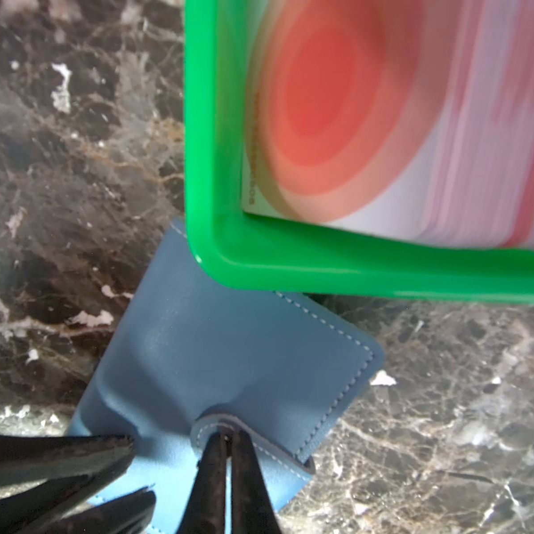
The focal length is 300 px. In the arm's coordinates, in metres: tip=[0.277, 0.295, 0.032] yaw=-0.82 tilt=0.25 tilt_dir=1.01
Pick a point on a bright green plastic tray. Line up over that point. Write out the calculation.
Bright green plastic tray: at (254, 252)
Going straight down, the gripper lands at: (230, 402)
Error right in the image ≈ 0.006 m
Error up in the image ≈ 0.061 m
Image right, in the arm's axes = (cos(yaw), sin(yaw)) = (cos(-0.82), sin(-0.82)) = (0.682, -0.731)
Image up, in the arm's axes = (-sin(yaw), cos(yaw)) = (0.731, 0.682)
Move = error right * image right + error up * image up = 0.006 * (0.682, -0.731) + 0.061 * (0.731, 0.682) = (0.049, 0.037) m
Goal = tip + move = (0.277, 0.295) + (0.049, 0.037) = (0.326, 0.332) m
Length of the move = sqrt(0.049^2 + 0.037^2) = 0.061 m
Lined up before the move (within 0.02 m)? 0.061 >= 0.02, so no
